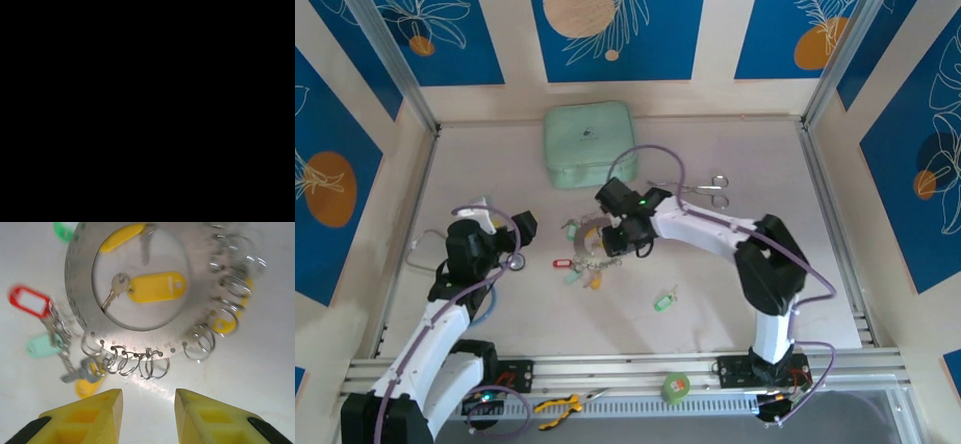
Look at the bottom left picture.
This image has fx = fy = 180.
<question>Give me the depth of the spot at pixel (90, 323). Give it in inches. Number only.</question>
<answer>6.8</answer>
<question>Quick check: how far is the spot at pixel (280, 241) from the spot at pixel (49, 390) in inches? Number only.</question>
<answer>9.8</answer>
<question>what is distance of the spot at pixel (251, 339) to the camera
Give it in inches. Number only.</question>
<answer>5.8</answer>
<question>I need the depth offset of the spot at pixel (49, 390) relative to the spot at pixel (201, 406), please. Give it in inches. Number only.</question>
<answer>4.9</answer>
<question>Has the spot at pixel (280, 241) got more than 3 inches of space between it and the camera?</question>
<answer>Yes</answer>
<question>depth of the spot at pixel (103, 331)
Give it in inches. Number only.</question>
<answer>6.7</answer>
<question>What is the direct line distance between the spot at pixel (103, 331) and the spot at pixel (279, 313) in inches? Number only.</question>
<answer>5.8</answer>
